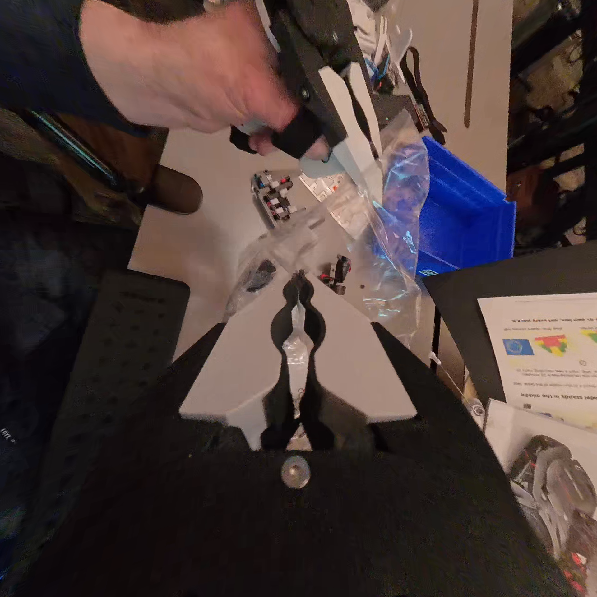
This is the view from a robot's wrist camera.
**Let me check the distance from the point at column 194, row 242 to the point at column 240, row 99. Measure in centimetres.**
Roughly 23.1 cm.

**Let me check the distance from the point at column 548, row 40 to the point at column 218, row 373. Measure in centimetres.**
Roughly 354.2 cm.

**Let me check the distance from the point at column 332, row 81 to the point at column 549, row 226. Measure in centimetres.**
Roughly 234.1 cm.

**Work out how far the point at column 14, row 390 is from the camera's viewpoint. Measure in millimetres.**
About 331 mm from the camera.

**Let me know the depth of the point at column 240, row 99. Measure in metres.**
I'd estimate 0.170 m.

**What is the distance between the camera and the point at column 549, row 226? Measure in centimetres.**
Estimated at 172.2 cm.

